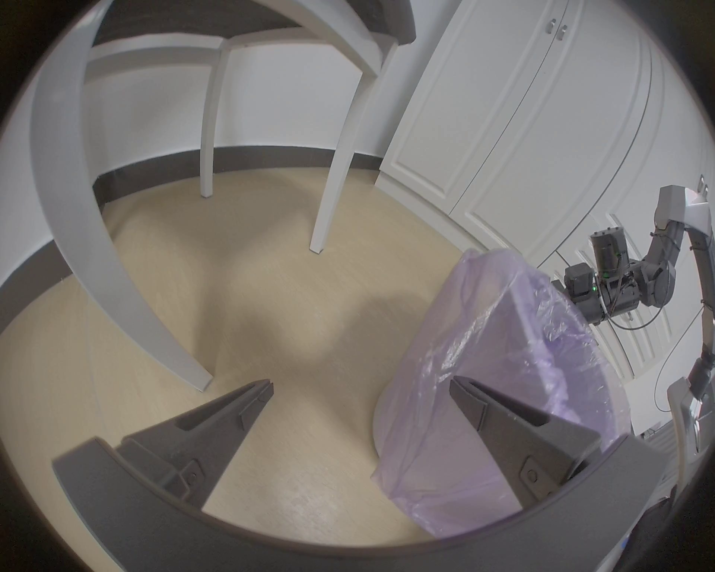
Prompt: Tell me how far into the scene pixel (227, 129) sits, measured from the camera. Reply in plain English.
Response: In this image, the depth of pixel (227, 129) is roughly 43.5 cm.

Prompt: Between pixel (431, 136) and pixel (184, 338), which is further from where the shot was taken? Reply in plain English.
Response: Measured from the camera, the farther of pixel (184, 338) and pixel (431, 136) is pixel (431, 136).

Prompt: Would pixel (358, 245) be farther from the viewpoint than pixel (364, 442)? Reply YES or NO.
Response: YES

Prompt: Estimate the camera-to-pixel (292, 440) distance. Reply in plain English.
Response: In this image, the depth of pixel (292, 440) is roughly 19.3 cm.

